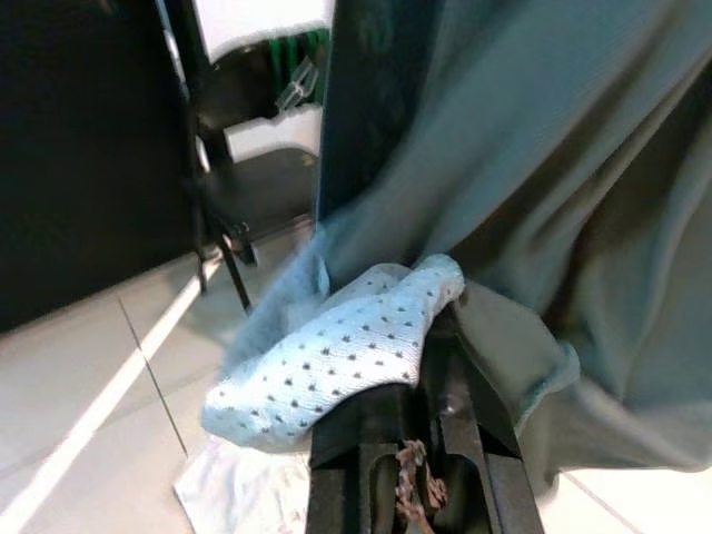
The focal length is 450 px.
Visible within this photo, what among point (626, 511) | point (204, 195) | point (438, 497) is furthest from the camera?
point (204, 195)

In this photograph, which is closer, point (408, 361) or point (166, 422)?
point (408, 361)

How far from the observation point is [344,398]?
0.07 m

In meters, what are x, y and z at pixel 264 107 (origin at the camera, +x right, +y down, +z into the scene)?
(-0.184, -0.308, 0.898)

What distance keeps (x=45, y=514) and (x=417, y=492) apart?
1089mm

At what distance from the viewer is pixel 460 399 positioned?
65 mm

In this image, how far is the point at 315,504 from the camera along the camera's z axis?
63mm

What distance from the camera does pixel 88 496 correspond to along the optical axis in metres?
0.87

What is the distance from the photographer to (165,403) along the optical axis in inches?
40.44

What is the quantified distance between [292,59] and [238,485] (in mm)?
793

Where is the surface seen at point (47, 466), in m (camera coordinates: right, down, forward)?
(-0.637, 0.422, 0.930)

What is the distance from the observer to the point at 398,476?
2.50 inches

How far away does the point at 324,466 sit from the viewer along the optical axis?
6.4cm

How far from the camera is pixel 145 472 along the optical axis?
2.945 feet

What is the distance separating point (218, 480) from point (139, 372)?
42.1 centimetres

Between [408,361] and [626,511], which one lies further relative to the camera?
[626,511]

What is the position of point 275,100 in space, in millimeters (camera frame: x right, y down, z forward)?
(-161, -321, 895)

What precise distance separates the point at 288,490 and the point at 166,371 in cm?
49.2

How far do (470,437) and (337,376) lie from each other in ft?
0.07

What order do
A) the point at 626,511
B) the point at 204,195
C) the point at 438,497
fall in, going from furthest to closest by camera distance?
the point at 204,195 > the point at 626,511 > the point at 438,497

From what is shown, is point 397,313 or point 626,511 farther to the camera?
point 626,511

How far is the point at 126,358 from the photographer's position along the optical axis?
3.780 feet
